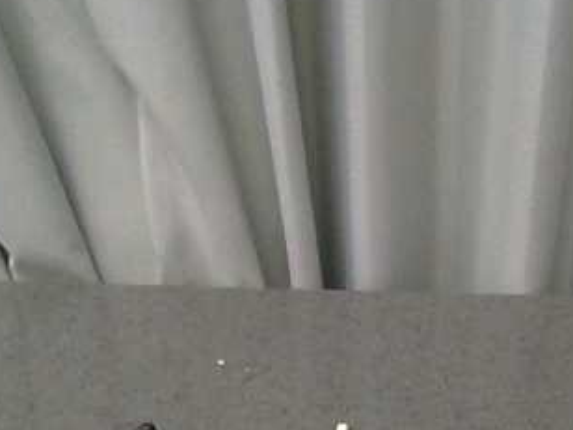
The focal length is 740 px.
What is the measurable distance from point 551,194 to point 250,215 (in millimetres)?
266

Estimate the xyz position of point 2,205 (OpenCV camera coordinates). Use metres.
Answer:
(-0.240, -0.006, 0.676)

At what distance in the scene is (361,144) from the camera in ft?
2.00

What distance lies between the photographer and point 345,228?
66.6 cm

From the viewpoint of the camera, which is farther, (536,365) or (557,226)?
(557,226)

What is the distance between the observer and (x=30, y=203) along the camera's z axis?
67.9cm

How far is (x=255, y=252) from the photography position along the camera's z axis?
0.69m

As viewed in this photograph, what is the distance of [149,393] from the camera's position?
564mm

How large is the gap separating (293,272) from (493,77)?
0.813 feet

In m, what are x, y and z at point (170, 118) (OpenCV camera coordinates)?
(-0.090, -0.075, 0.614)

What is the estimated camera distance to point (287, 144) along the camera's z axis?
612 mm

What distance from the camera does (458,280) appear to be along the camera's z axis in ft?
2.25

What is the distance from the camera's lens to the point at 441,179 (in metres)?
0.65

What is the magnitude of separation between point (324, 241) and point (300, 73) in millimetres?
158

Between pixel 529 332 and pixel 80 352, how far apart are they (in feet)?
1.21

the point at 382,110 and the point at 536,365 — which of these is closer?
the point at 536,365

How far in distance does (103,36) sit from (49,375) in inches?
10.31

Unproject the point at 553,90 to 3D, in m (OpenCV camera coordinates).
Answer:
(0.208, -0.098, 0.565)

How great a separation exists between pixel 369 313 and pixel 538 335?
0.476 ft

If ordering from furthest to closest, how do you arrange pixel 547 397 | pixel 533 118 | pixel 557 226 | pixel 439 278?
pixel 439 278
pixel 557 226
pixel 533 118
pixel 547 397

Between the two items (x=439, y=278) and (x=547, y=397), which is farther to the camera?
(x=439, y=278)

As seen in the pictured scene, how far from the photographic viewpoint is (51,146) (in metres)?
0.68

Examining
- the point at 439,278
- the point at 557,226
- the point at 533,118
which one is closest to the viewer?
the point at 533,118
